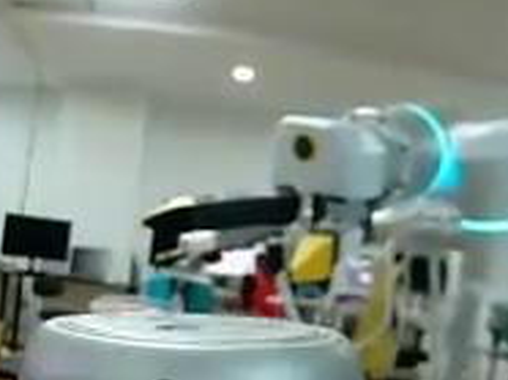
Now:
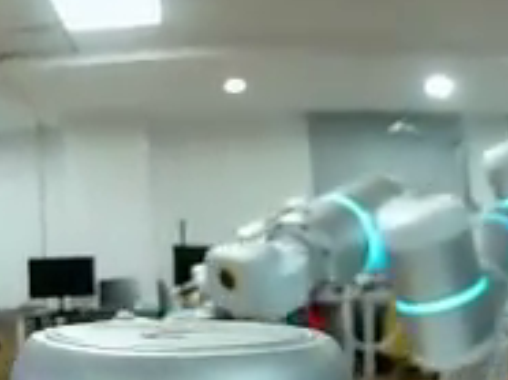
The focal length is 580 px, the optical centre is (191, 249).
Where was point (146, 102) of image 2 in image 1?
[151, 76]
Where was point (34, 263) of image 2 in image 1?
[10, 219]
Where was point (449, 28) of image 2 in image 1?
[466, 53]
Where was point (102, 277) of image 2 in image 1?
[76, 244]
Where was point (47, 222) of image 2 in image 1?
[30, 181]
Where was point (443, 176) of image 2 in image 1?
hidden
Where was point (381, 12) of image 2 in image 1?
[403, 23]
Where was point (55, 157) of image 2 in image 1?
[50, 117]
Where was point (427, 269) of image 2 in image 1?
out of view
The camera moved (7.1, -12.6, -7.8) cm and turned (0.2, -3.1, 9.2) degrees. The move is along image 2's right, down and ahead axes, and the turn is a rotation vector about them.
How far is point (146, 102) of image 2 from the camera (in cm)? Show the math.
Match in image 1: (151, 76)
Lens distortion: too large to triangulate
Depth ≈ 478.2 cm
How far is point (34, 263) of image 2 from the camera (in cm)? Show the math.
Match in image 1: (10, 219)
Lens distortion: too large to triangulate
Depth ≈ 451.6 cm
